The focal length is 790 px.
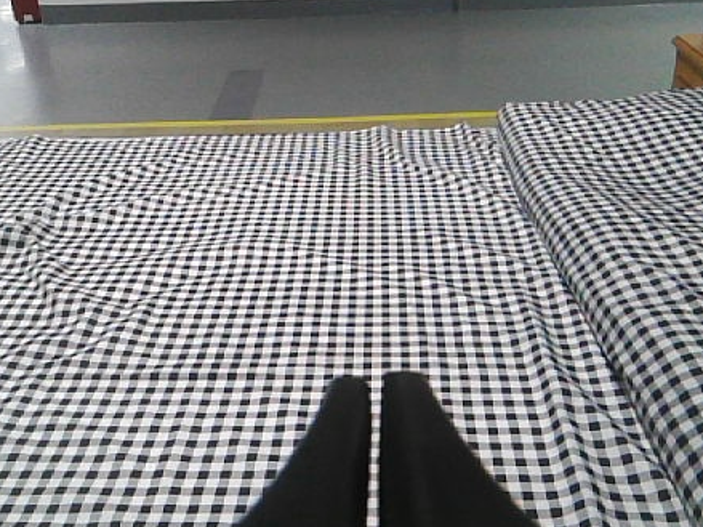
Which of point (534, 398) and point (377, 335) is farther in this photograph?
point (377, 335)

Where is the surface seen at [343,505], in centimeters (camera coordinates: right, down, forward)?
(-0.1, 2.5, 8.3)

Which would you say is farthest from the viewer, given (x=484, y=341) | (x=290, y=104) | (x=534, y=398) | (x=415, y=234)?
(x=290, y=104)

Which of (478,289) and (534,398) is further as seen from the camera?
(478,289)

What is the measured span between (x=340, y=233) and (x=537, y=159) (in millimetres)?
335

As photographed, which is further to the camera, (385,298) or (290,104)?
(290,104)

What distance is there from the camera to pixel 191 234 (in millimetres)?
1159

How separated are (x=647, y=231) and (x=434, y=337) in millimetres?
296

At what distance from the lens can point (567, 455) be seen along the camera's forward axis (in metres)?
0.729

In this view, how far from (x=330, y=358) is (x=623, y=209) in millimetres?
442

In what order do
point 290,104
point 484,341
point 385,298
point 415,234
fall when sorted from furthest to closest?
1. point 290,104
2. point 415,234
3. point 385,298
4. point 484,341

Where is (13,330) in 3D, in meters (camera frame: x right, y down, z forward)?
(-0.402, 0.080, 0.973)

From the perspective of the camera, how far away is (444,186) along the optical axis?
49.95 inches

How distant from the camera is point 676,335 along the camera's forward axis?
0.769m

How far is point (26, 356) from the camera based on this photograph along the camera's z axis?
924 millimetres

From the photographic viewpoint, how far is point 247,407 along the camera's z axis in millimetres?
823

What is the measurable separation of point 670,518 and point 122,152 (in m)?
1.126

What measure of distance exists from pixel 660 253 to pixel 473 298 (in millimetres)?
223

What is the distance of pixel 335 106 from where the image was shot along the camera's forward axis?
10.437 feet

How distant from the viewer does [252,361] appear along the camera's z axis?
0.890 m

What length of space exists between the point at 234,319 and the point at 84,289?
22.2 cm

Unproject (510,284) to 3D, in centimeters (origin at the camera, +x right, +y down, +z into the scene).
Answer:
(20.0, 2.6, 100.1)

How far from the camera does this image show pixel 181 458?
76.1 cm
